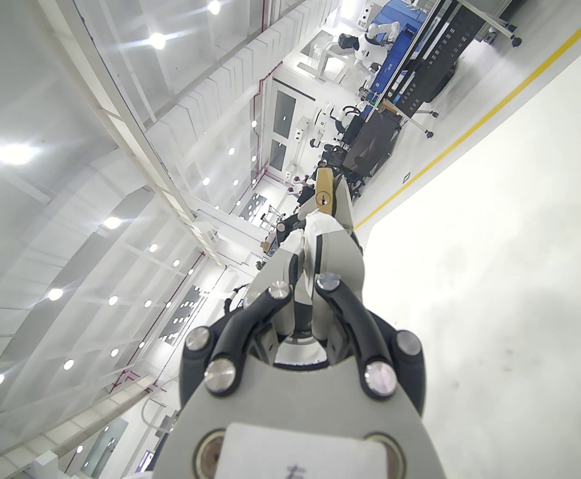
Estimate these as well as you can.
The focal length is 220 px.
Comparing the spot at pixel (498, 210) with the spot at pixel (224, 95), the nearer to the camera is the spot at pixel (498, 210).
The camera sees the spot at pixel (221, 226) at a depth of 5.03 meters.
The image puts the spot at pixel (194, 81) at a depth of 4.15 meters.
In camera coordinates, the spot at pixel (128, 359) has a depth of 5.85 meters.
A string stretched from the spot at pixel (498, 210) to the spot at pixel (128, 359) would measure 8.25 meters.
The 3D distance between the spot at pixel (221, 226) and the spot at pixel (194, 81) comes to 2.91 meters.
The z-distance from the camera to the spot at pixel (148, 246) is 5.29 meters.
